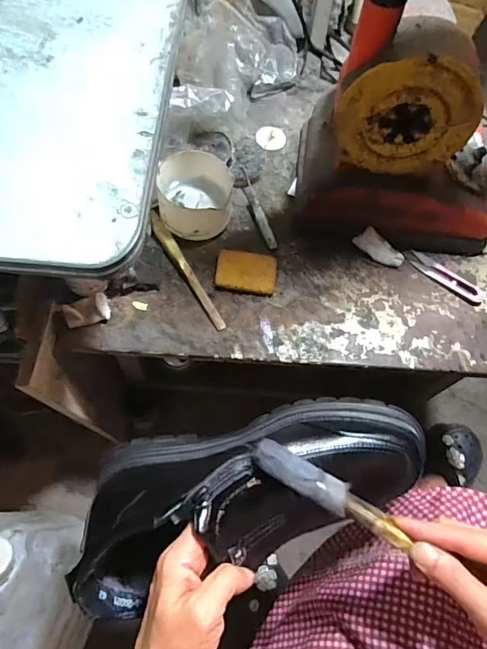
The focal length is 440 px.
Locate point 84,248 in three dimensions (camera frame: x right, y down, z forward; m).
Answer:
(-0.116, -0.056, 0.322)

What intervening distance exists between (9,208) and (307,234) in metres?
0.336

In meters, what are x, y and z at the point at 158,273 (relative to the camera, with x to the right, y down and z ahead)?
(-0.101, -0.061, 0.526)

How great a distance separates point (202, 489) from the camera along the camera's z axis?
303 mm

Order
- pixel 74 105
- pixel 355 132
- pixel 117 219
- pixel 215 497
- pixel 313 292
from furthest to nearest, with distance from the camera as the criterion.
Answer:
pixel 313 292
pixel 355 132
pixel 74 105
pixel 117 219
pixel 215 497

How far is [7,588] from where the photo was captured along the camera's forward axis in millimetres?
470

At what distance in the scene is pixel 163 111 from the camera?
0.385 m

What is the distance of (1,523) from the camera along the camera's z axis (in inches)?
20.40

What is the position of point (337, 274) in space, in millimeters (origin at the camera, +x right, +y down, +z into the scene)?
(117, -62, 546)

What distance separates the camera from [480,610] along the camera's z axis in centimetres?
26.9

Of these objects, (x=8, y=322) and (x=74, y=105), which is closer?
(x=74, y=105)

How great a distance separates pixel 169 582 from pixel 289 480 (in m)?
0.100

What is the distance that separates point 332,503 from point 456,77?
363mm

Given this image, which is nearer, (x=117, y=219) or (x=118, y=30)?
(x=117, y=219)

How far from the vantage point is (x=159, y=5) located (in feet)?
1.414

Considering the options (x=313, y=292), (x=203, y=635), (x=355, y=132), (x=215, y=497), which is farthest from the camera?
(x=313, y=292)

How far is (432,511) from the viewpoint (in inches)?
15.95

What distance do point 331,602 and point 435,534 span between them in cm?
15.2

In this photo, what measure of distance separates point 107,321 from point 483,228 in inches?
17.90

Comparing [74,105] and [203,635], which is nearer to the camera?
[203,635]

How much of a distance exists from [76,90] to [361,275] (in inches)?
14.29

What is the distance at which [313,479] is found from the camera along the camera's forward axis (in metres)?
0.307

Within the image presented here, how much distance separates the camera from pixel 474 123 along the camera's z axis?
16.11 inches
